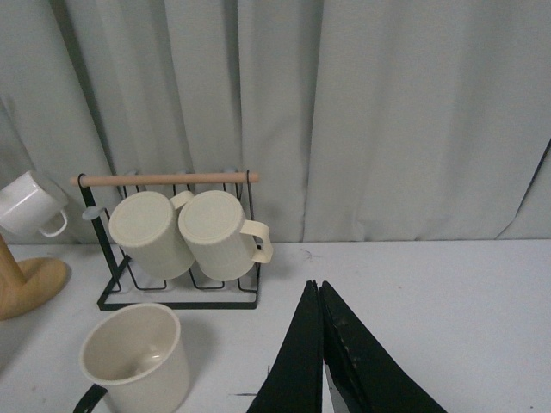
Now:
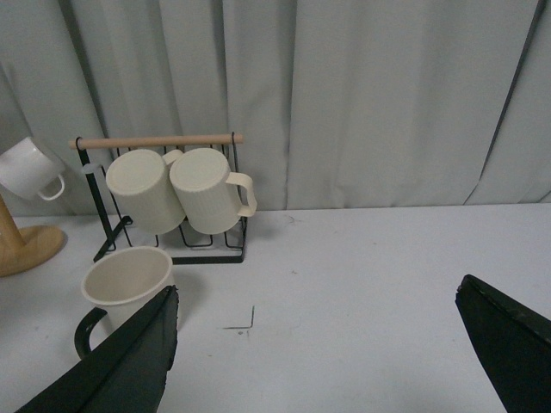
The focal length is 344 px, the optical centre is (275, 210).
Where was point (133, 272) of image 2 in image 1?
[137, 329]
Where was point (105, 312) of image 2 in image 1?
[106, 391]
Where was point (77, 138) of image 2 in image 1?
[80, 175]
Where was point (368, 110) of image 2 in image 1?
[397, 144]
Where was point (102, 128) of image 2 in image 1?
[106, 156]
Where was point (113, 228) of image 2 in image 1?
[118, 264]
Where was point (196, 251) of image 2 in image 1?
[207, 293]
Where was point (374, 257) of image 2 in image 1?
[400, 305]
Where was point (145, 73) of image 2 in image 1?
[153, 104]
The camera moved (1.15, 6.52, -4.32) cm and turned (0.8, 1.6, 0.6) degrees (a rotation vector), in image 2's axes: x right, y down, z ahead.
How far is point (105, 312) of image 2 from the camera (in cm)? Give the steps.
Match in image 1: (106, 391)
Lens distortion: small
With the camera's turn undone = (106, 391) rotated by (-0.8, -1.6, -0.6) degrees = (95, 402)
Disparity in y = 402 − 312 = 90 px
Pixels from centre = 402 − 210 = 192 px
Depth = (focal length × move down − pixels from centre × move ahead) / disparity = (344 × 6.52 − 192 × (-4.32)) / 90 = (2242.88 − (-829.44)) / 90 = 3072.32 / 90 = 34.1 cm
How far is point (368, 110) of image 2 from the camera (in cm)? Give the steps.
Match in image 1: (397, 144)
Lens distortion: small
With the camera's turn undone = (397, 144) rotated by (-0.8, -1.6, -0.6) degrees = (385, 148)
Disparity in y = 148 − 110 = 38 px
Pixels from centre = 148 − 210 = -62 px
Depth = (focal length × move down − pixels from centre × move ahead) / disparity = (344 × 6.52 − (-62) × (-4.32)) / 38 = (2242.88 − 267.84) / 38 = 1975.04 / 38 = 52.0 cm
